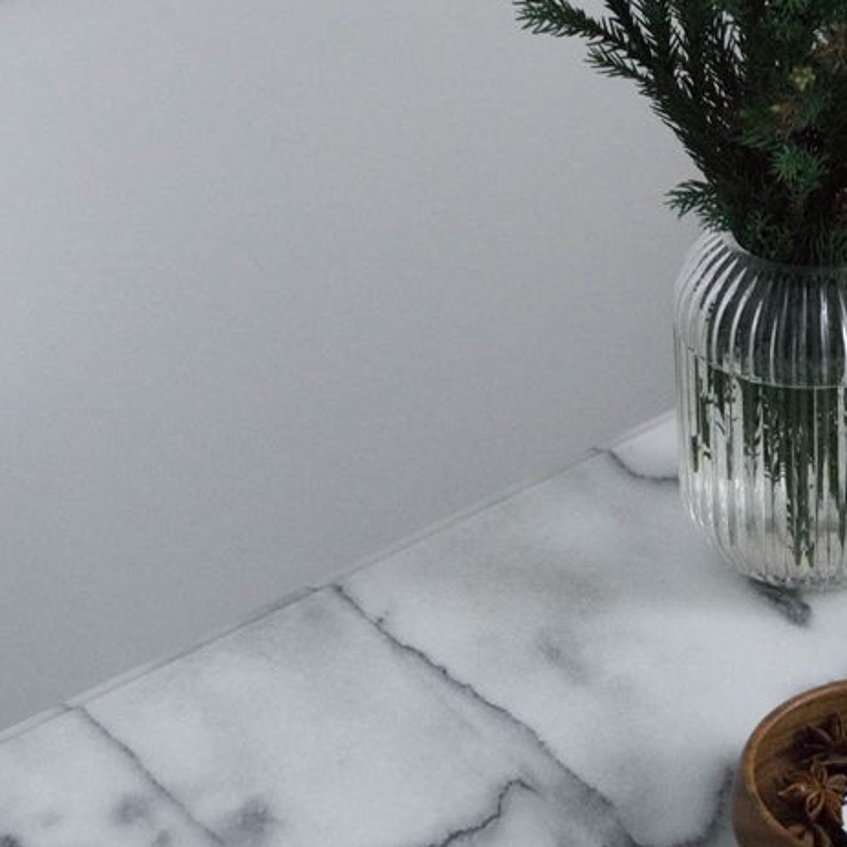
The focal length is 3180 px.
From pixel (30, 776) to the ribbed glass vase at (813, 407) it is 1 ft.
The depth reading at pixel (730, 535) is 4 ft.
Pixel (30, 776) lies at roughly 4 ft from the camera.
